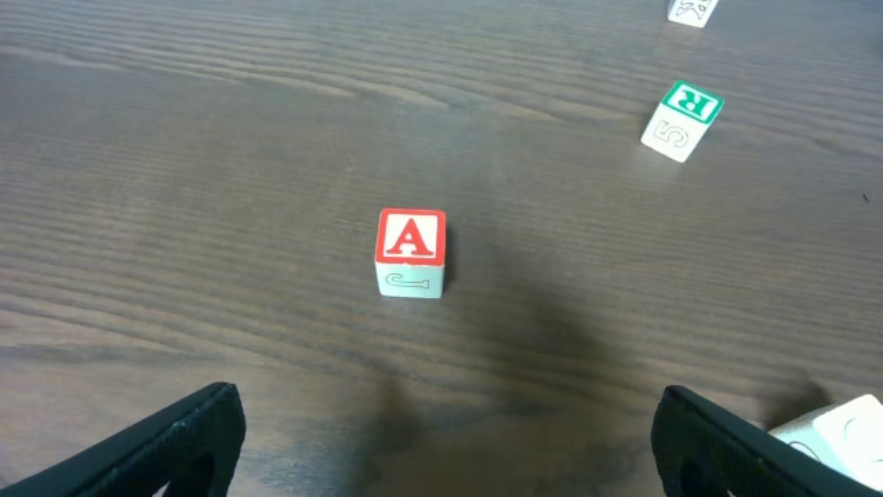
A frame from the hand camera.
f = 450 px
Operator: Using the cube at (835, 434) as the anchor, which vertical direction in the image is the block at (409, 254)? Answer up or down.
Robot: up
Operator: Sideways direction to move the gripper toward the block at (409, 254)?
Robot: left
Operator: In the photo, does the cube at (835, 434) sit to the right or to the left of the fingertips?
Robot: right
